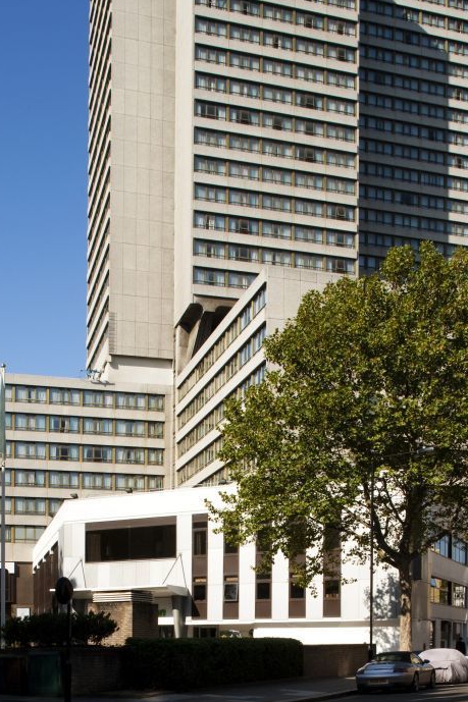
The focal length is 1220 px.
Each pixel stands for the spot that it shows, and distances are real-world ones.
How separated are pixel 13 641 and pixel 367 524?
18818mm

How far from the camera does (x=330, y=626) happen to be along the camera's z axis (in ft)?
205

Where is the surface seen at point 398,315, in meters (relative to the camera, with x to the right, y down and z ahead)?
(7.01, -1.52, 52.22)

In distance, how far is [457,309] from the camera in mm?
53182

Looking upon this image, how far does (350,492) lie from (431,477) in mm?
3529

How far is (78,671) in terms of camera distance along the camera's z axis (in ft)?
111

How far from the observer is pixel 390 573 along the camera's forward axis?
5956 cm

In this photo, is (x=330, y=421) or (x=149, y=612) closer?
(x=149, y=612)

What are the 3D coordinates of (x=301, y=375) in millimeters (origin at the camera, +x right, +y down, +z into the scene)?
(2960, 1076, 53932)

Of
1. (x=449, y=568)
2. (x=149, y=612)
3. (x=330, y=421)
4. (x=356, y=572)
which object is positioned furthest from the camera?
(x=449, y=568)

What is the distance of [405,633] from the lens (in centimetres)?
5224

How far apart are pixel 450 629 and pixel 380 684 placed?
141 feet

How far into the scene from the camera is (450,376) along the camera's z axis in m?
51.6

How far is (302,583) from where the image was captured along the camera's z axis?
53959 mm

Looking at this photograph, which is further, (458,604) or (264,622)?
(458,604)

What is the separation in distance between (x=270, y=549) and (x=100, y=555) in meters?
27.1

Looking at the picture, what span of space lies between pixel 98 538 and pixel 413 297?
34.2 metres

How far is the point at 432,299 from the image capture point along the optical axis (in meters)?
53.8

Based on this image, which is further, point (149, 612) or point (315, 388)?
point (315, 388)

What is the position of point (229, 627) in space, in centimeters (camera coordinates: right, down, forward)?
(-23, 1535, 6888)

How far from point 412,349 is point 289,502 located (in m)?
8.26

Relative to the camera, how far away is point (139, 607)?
39367 mm

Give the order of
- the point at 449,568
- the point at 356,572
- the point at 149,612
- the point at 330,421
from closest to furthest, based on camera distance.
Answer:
1. the point at 149,612
2. the point at 330,421
3. the point at 356,572
4. the point at 449,568
